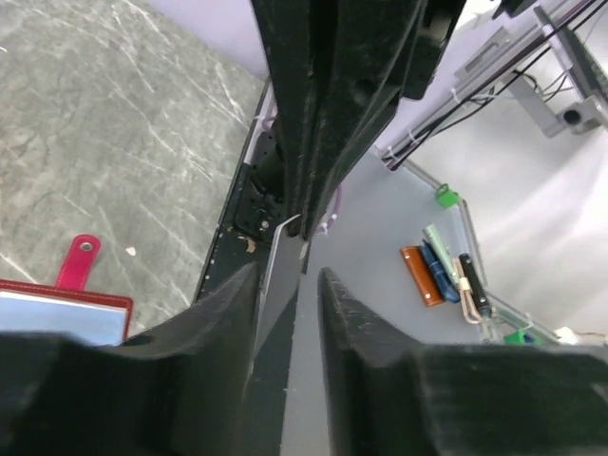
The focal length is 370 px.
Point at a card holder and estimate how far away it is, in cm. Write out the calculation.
Position in the image: (431, 296)
Edges: (407, 247), (435, 305)
Size in pixels = √((435 − 407)² + (305 − 247)²) = 64 px
Physical size ≈ 10.5 cm
Depth = focal length × physical size / size in pixels = 370 × 10.5 / 64 = 60.7 cm
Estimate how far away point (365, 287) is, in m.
0.54
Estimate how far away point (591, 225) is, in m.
1.03
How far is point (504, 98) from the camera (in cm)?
79.2
